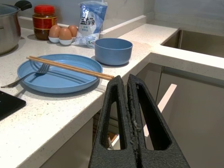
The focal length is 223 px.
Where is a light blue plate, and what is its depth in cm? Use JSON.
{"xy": [58, 77], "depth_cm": 55.3}
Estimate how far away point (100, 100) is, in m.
0.507
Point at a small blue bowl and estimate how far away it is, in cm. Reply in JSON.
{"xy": [113, 51], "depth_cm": 61.5}
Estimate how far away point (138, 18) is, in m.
1.077
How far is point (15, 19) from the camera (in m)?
0.673
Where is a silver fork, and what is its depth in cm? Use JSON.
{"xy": [26, 77], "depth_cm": 49.9}
